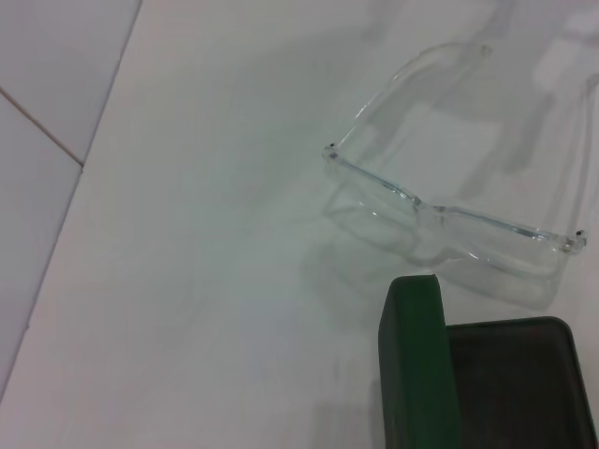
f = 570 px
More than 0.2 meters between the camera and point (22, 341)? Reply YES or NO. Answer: YES
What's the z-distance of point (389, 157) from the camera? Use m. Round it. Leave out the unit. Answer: 0.37
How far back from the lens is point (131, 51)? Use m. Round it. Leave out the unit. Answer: 0.56
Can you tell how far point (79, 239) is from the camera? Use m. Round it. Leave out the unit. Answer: 0.44
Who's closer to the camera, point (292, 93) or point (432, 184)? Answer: point (432, 184)
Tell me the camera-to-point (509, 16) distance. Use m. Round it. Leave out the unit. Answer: 0.40
